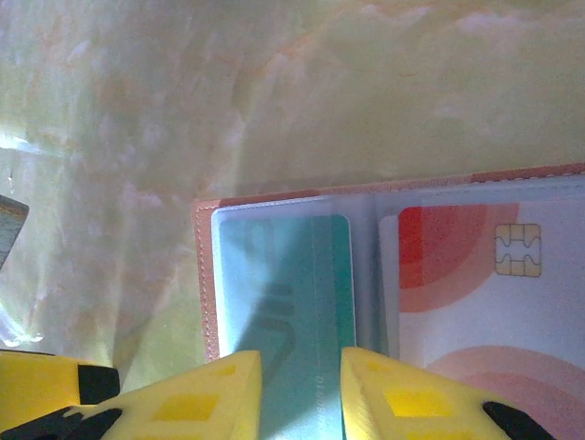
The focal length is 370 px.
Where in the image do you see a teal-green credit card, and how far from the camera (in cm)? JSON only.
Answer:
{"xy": [292, 264], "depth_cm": 11.4}

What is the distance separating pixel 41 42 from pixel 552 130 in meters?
0.320

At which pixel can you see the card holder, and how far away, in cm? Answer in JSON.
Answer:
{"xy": [204, 278], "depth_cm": 15.6}

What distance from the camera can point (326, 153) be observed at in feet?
0.393

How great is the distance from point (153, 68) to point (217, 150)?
6.5 centimetres

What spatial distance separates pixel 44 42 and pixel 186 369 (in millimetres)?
252

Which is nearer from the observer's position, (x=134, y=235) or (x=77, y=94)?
(x=134, y=235)

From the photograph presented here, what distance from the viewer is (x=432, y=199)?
0.093m

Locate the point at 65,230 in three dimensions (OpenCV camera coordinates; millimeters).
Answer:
(-149, 7, 242)

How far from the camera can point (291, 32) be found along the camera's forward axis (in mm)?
128

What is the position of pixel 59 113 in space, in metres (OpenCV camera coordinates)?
(-0.156, -0.071, 0.247)

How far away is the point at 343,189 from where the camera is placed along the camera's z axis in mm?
114

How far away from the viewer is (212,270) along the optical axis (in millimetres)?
152

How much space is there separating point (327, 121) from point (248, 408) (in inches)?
3.36

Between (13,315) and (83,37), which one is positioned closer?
(83,37)

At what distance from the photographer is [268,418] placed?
12.2 centimetres

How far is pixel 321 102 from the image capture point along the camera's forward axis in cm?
12.1

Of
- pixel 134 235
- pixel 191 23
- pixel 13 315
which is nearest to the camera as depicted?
pixel 191 23

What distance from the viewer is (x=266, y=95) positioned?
13.5 cm
